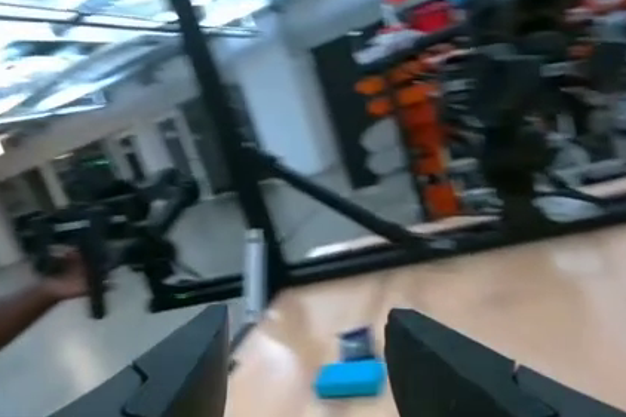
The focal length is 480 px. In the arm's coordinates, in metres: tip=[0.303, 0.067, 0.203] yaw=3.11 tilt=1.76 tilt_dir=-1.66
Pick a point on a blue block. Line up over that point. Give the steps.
Blue block: pixel (350, 379)
Where the gripper would land: below the picture
Offset right in the picture ≈ 0.017 m
Offset up in the picture ≈ 0.302 m
Picture right, in the arm's axes = (cos(yaw), sin(yaw)) = (cos(3.11), sin(3.11)) = (-1.000, 0.032)
Picture up, in the arm's axes = (-sin(yaw), cos(yaw)) = (-0.032, -1.000)
Move = offset right × picture right + offset up × picture up = 0.017 × (-1.000, 0.032) + 0.302 × (-0.032, -1.000) = (-0.027, -0.301) m
New position = tip + move = (0.303, 0.067) + (-0.027, -0.301) = (0.276, -0.234) m
Distance to move = √((-0.027)² + (-0.301)²) = 0.302 m
Lined up to begin with (within 0.02 m)? 0.302 ≥ 0.02, so no
